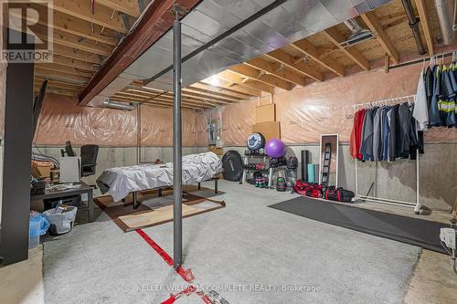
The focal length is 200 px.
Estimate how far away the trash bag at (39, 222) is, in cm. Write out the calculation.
Opposite edges: (39, 212), (39, 236)
Actual size ≈ 27.4 cm
Size in pixels = 236 − 212 = 24 px
Depth = focal length × actual size / size in pixels = 200 × 27.4 / 24 = 228.3 cm
